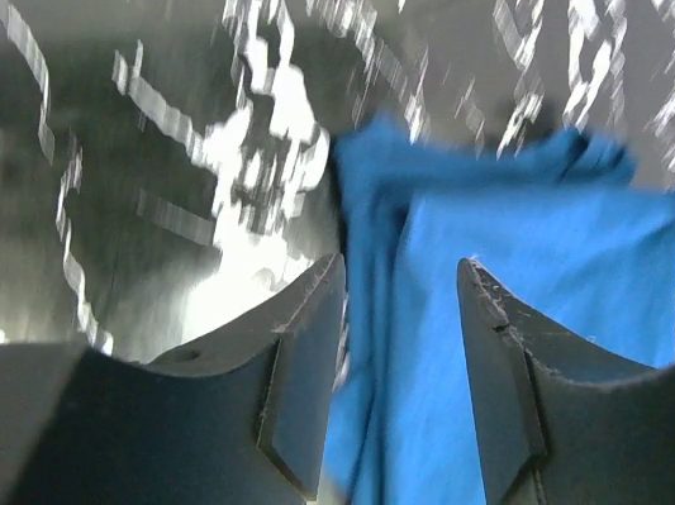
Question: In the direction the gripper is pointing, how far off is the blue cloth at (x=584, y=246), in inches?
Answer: Something like 3.5 in.

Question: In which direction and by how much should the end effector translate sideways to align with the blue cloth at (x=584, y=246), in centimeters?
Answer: 10.6 cm right, approximately.

